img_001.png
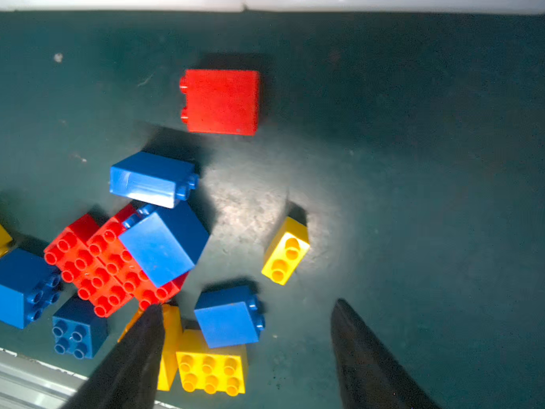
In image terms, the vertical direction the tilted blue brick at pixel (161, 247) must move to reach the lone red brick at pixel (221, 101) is up.
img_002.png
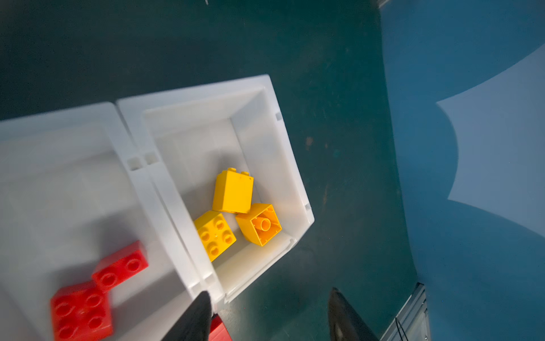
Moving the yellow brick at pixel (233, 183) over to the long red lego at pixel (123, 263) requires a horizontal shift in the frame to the left.
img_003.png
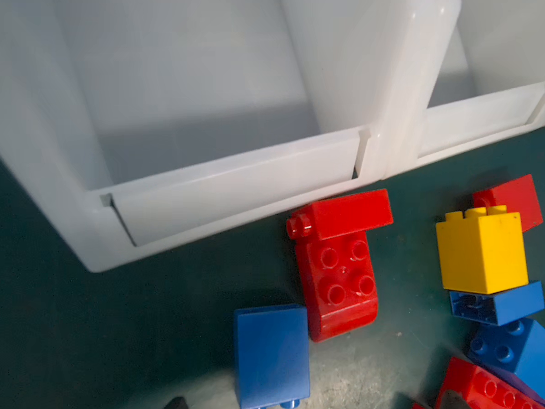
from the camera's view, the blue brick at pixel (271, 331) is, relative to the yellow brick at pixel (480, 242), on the left.
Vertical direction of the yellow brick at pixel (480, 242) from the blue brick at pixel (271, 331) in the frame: up
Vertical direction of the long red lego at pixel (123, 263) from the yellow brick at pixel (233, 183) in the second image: down
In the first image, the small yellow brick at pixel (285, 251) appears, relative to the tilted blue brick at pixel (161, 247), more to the right.
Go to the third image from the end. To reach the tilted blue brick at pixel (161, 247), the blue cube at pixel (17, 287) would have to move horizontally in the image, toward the right.
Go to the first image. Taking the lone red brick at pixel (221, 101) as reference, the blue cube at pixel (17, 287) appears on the left side in the photo.
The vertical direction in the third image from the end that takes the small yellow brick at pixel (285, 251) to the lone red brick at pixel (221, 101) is up.
